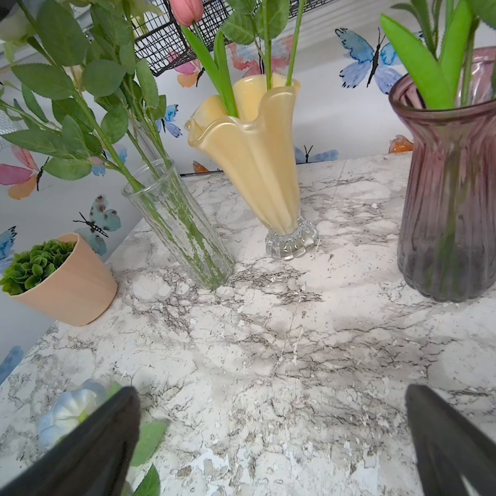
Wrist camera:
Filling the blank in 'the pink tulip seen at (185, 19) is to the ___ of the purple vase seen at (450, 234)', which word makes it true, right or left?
left
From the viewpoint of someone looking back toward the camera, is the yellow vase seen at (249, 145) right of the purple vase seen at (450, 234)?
yes
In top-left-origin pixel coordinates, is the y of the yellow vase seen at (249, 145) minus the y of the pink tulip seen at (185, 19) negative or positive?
positive
